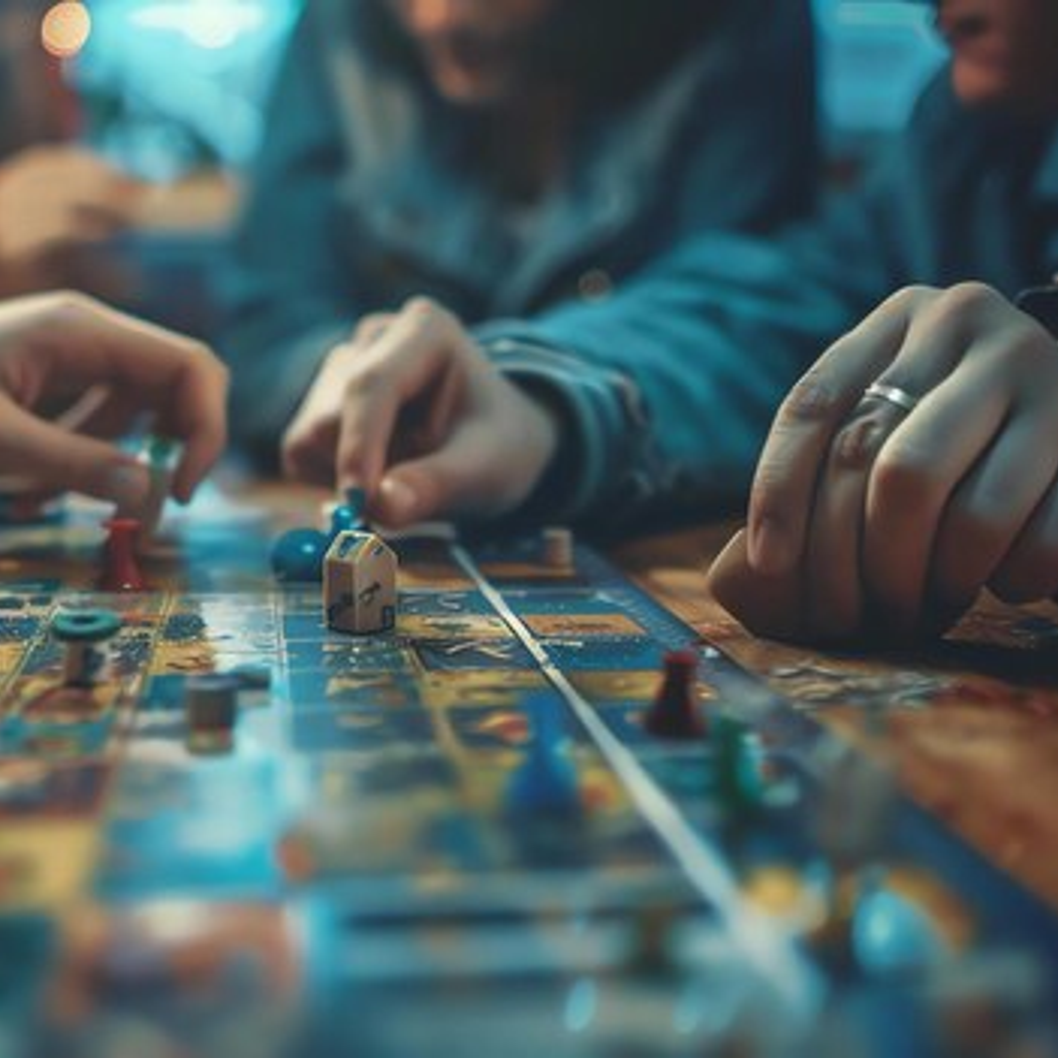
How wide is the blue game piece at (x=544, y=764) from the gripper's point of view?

roughly 13 mm

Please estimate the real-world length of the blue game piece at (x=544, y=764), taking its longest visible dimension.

roughly 27 mm

